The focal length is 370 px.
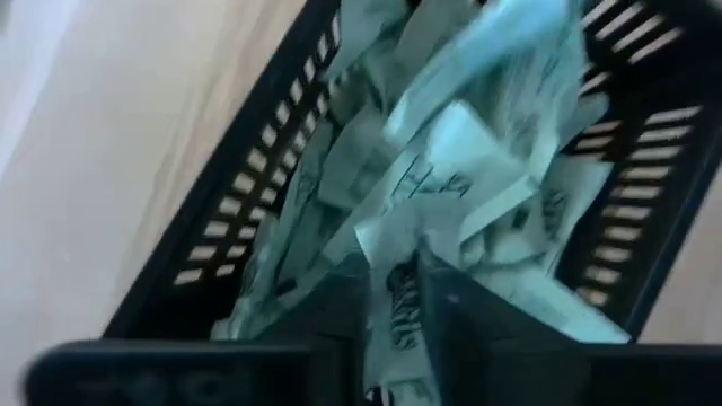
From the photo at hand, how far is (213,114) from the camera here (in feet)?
0.44

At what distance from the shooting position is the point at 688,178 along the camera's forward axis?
0.10 meters

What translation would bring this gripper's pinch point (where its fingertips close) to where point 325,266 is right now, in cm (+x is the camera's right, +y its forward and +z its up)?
(-2.2, 0.1, 0.1)

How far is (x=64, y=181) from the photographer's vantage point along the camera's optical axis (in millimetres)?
127

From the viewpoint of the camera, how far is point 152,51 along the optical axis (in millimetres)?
133

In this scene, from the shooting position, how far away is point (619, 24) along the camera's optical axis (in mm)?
109

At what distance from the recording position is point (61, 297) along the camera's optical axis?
0.13 metres

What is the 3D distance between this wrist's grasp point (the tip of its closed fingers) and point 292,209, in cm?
3.6

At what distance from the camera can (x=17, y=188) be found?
126 mm

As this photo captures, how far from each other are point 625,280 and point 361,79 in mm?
96

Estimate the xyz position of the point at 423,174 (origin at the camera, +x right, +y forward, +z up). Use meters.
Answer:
(0.017, 0.104, 0.009)

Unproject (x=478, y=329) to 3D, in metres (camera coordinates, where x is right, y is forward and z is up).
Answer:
(0.021, 0.067, -0.023)

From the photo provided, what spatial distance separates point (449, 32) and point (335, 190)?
64 mm

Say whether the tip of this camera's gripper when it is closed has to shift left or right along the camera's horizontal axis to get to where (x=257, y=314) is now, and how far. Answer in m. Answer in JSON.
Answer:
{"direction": "left", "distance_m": 0.041}

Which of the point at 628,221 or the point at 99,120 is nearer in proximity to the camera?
the point at 628,221

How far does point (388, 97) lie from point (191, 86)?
75mm

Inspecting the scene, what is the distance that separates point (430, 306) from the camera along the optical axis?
0.10 metres

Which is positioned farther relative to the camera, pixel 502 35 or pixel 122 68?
pixel 122 68

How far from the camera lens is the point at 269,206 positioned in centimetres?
11.1

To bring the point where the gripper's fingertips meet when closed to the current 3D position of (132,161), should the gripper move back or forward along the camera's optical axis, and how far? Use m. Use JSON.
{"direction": "forward", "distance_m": 0.021}

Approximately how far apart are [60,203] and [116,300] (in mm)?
39

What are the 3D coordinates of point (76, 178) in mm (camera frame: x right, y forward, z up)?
(-102, 128, 10)

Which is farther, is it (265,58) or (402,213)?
(265,58)

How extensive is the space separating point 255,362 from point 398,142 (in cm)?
8.2

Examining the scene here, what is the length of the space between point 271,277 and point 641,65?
0.13m
